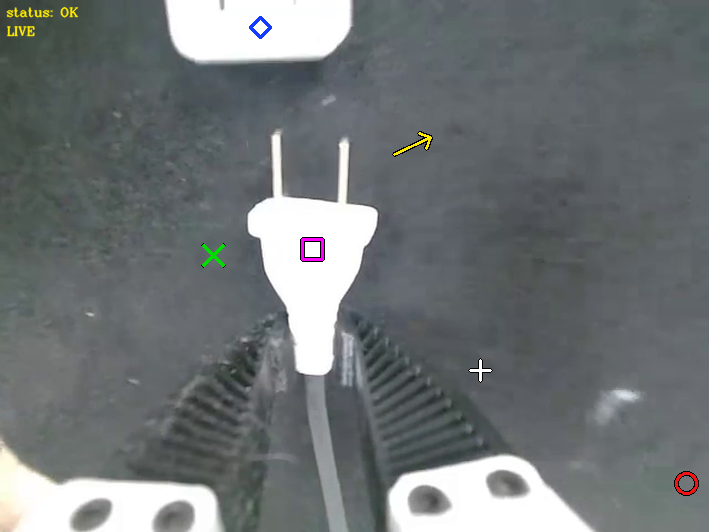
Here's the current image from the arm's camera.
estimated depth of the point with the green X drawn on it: 4.8 inches
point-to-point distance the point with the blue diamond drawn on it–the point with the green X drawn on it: 2.2 inches
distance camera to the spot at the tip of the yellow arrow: 4.7 inches
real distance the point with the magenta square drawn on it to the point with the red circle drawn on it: 6.7 inches
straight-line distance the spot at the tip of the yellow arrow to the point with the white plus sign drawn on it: 2.7 inches
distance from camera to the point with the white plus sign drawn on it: 5.8 inches
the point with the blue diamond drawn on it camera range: 3.5 inches
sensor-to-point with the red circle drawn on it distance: 7.0 inches
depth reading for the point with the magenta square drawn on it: 4.1 inches
